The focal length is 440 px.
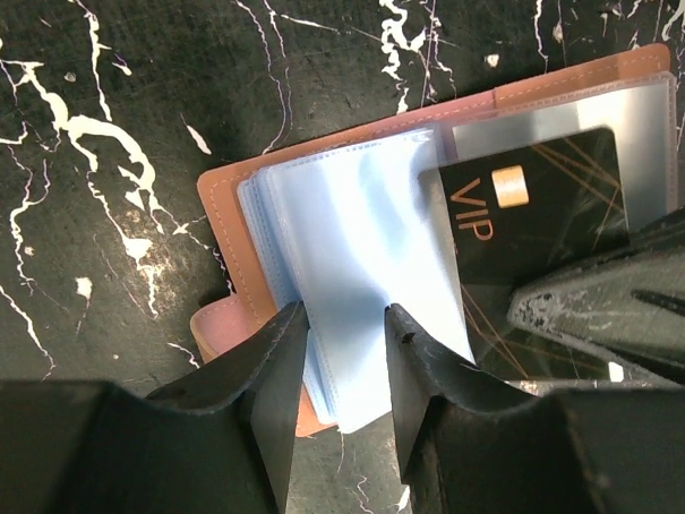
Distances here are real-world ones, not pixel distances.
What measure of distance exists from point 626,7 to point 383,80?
0.315 feet

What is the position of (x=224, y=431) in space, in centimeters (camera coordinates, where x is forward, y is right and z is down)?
(6.0, -1.6, 2.4)

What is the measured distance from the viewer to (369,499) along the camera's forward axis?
190 millimetres

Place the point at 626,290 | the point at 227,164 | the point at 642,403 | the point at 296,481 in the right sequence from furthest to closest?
the point at 296,481
the point at 227,164
the point at 626,290
the point at 642,403

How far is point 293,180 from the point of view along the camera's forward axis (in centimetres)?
13.5

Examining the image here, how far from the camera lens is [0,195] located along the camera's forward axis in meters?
0.129

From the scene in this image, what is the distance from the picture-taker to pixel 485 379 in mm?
83

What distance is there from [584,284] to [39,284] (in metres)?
0.165

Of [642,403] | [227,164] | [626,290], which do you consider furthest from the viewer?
[227,164]

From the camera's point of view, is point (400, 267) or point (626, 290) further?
point (400, 267)

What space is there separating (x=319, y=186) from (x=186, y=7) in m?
0.064

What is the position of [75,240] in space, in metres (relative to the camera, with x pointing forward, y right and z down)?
(0.137, -0.083, -0.005)

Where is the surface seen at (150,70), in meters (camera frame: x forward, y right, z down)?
(0.129, -0.056, -0.055)

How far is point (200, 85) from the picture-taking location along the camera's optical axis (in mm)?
133

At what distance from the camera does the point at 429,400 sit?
7.6cm

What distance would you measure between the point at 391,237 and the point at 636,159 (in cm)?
7.7

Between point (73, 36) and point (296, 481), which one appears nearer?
point (73, 36)

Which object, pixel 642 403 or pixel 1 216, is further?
pixel 1 216

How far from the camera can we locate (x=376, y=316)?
6.13 inches

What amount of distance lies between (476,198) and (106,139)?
11.3 centimetres

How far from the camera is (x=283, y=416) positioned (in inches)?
4.37

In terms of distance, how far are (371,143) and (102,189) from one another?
0.084 metres

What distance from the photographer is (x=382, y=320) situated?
0.157m
